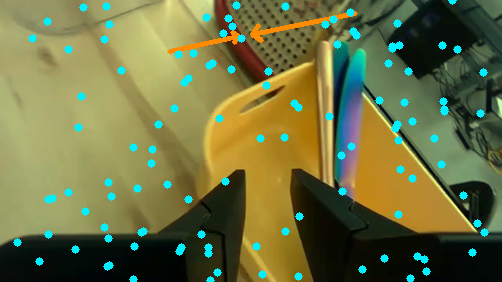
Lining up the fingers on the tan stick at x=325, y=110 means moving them 44 mm to the right and 11 mm up.
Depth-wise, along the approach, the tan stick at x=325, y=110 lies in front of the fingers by 86 mm.
